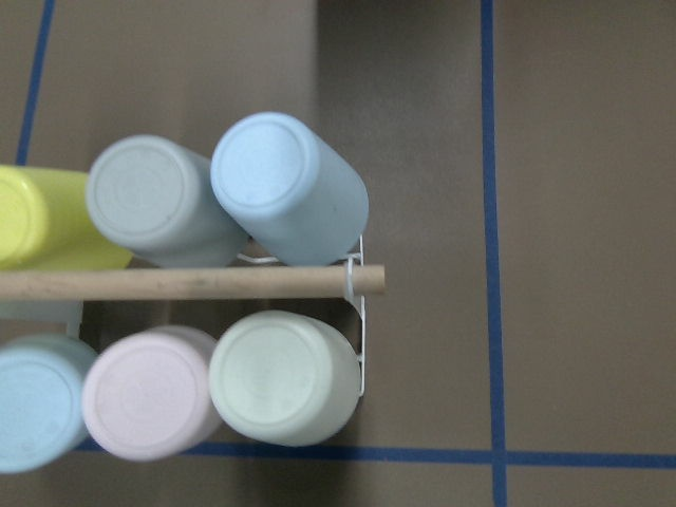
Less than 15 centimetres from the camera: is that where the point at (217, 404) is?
No
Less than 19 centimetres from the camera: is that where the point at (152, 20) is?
No
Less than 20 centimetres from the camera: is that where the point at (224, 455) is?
No
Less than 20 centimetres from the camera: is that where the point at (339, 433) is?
No
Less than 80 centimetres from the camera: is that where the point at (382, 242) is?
Yes
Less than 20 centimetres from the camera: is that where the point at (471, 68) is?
No
